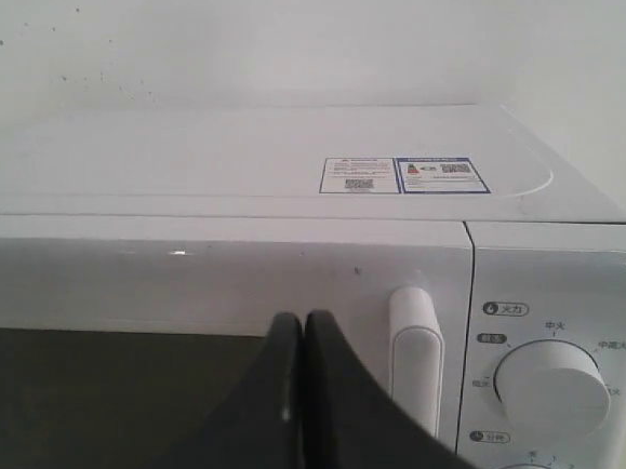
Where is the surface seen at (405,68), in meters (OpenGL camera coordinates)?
(0.092, 0.164, -0.521)

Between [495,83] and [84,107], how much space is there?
43.1cm

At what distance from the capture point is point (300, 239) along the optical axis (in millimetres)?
251

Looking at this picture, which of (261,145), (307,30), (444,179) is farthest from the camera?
(307,30)

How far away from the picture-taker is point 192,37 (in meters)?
0.529

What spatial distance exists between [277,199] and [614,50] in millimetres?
386

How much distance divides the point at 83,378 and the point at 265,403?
0.244 meters

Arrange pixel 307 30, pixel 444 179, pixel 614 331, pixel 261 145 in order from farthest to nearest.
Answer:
pixel 307 30
pixel 261 145
pixel 444 179
pixel 614 331

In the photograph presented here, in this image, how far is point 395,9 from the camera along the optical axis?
49.7cm

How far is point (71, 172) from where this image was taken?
0.357 metres

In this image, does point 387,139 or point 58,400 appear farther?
point 387,139

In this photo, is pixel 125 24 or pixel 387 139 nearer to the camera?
pixel 387 139

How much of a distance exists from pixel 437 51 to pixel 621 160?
21.5 cm

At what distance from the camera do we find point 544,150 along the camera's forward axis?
360mm

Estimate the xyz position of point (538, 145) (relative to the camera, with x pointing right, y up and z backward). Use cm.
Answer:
(15.7, 6.2, -37.2)

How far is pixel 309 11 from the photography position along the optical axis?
0.506m

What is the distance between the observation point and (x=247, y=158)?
1.235ft

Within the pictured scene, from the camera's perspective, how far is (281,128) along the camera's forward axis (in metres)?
0.462

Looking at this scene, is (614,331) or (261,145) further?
(261,145)

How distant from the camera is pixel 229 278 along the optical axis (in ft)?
0.833

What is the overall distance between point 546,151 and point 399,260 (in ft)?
0.580

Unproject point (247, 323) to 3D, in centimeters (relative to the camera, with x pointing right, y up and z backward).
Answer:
(-3.2, -4.4, -26.4)

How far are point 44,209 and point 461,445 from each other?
257mm
